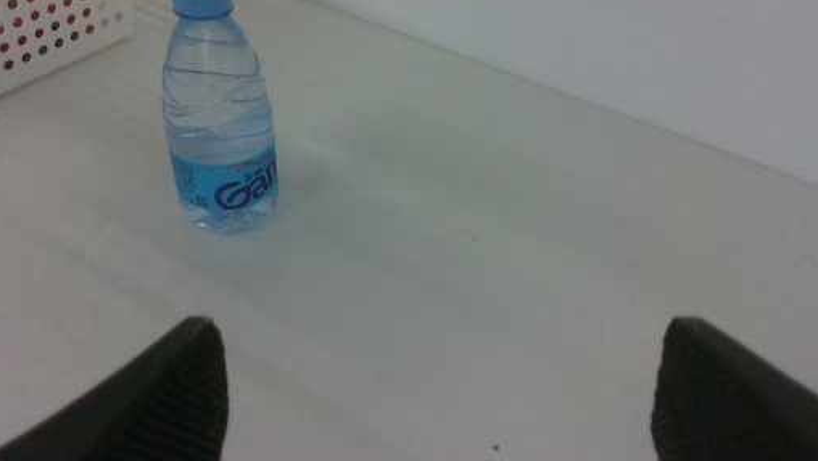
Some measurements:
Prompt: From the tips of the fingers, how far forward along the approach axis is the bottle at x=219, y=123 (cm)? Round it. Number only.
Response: 31

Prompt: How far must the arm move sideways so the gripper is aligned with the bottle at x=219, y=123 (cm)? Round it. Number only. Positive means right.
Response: -12

